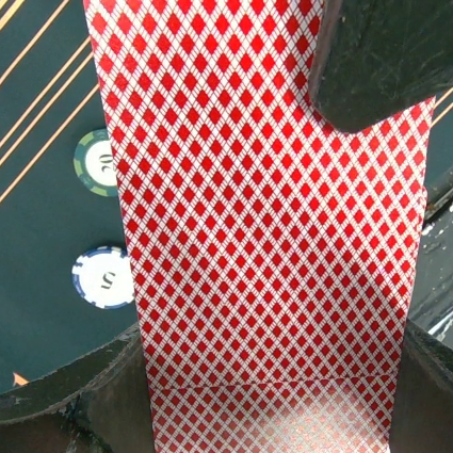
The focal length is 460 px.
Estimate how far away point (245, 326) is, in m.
0.105
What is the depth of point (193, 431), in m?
0.116
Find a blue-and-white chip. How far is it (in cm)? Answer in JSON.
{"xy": [102, 272], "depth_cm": 29.0}
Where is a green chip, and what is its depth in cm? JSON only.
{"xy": [93, 157], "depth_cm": 27.2}
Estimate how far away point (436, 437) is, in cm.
9.1
